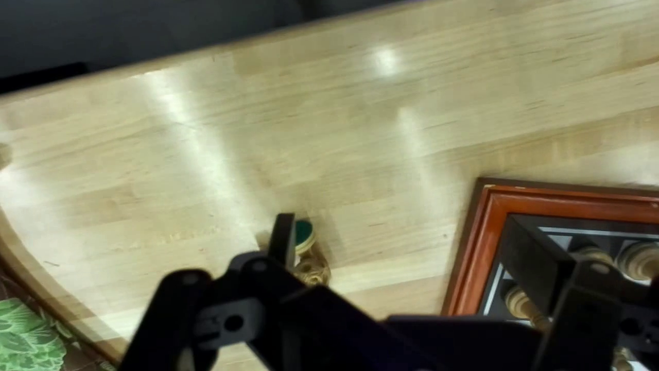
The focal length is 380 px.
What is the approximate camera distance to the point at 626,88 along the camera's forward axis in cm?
24.9

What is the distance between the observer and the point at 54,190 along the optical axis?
266mm

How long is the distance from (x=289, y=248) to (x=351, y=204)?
0.152 m

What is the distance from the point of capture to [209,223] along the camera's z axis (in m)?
0.279

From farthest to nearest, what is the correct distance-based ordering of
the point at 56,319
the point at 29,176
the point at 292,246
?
the point at 56,319 → the point at 29,176 → the point at 292,246

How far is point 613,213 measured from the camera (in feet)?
0.878

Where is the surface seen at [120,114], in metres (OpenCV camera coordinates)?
(-0.136, -0.047, 0.247)

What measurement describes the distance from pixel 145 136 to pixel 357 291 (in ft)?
0.642

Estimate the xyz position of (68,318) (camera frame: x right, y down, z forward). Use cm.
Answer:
(-21.4, 10.9, 30.9)

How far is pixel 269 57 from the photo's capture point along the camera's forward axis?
235mm

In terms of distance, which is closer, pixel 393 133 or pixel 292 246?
pixel 292 246

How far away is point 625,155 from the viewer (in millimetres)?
268

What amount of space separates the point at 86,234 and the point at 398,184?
232mm

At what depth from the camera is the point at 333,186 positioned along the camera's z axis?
0.886 feet

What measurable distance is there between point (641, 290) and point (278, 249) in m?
0.110

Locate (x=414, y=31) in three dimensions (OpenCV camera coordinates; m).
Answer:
(0.051, -0.095, 0.231)

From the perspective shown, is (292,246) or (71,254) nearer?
(292,246)

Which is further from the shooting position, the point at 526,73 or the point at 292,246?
the point at 526,73

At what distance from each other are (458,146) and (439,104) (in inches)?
1.33

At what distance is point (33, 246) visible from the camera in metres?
0.283

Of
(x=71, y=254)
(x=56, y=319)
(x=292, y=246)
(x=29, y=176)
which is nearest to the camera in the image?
(x=292, y=246)

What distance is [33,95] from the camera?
9.49 inches

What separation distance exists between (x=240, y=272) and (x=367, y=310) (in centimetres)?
22.7
